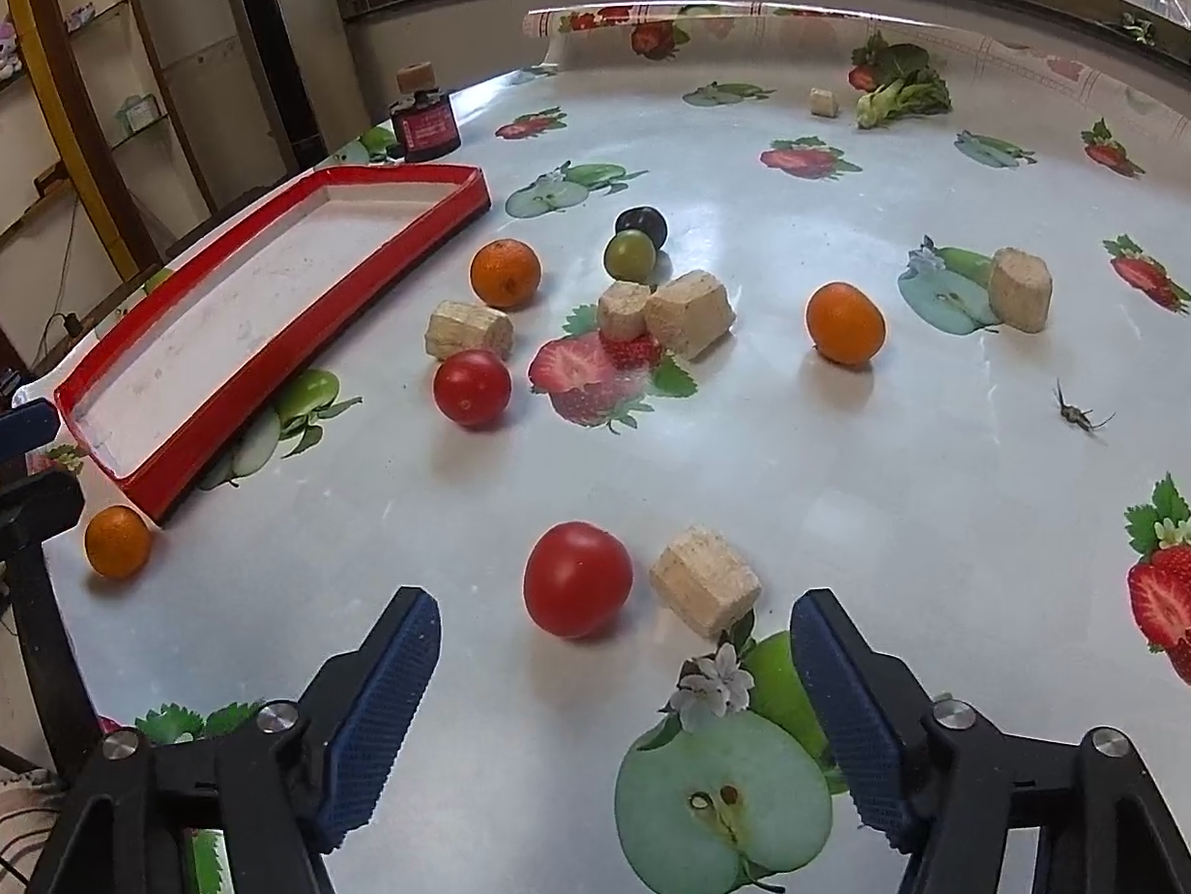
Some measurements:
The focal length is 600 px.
Would the tomato seen at [577, 580] be too wide for fingers opened to 0.6in? Answer yes or no. Answer: Yes.
Relative to the green fruit seen at [630, 255], is the tomato seen at [577, 580] closer to or farther from the camera? Answer: closer
To get to the green fruit seen at [630, 255], does the beige block seen at [706, 580] need to travel up or down in the frame? Answer: up
Which way does the green fruit seen at [630, 255] need to move relative to the camera to reach the beige block seen at [706, 580], farther or closer? Answer: closer
Where is the tomato seen at [577, 580] vertically in the frame compared to the green fruit seen at [630, 255], up or down? Answer: down
